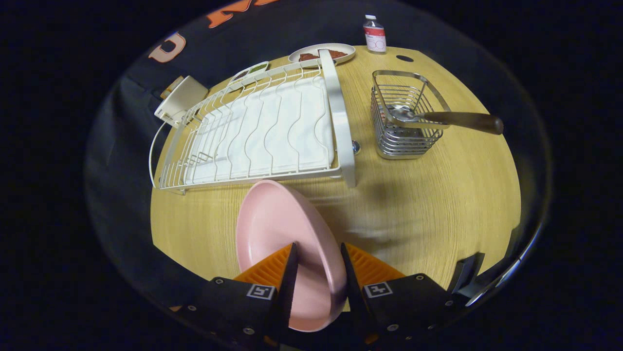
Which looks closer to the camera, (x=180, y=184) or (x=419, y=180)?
(x=419, y=180)

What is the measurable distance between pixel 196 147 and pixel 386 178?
1.410 ft

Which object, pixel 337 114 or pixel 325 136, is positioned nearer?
pixel 337 114

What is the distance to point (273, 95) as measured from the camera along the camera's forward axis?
11.61 inches

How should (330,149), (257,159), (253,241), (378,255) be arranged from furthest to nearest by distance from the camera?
1. (257,159)
2. (330,149)
3. (253,241)
4. (378,255)

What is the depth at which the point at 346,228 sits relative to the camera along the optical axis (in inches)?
7.72

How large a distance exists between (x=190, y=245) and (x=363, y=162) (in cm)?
41.4

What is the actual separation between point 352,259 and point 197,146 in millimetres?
425

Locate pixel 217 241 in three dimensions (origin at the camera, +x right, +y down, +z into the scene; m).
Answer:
(-0.181, 0.126, 0.234)

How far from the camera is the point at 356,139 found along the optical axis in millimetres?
227

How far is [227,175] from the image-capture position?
261mm

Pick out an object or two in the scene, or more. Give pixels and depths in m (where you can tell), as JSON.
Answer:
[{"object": "white wire dish rack", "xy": [263, 131]}, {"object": "wooden table", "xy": [438, 204], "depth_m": 0.171}, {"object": "small bottle", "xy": [375, 34]}, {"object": "pink plate", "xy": [272, 229]}, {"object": "beige box", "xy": [180, 100]}, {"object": "spoon", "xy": [448, 118]}]

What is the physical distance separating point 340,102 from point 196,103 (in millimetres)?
587

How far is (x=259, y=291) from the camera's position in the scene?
62 mm

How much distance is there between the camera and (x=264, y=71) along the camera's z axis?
0.344 m

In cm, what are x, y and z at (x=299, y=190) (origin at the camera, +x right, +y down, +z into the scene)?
(-2.4, 1.5, 22.6)

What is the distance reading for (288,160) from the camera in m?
0.240

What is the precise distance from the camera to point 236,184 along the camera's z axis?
235 mm
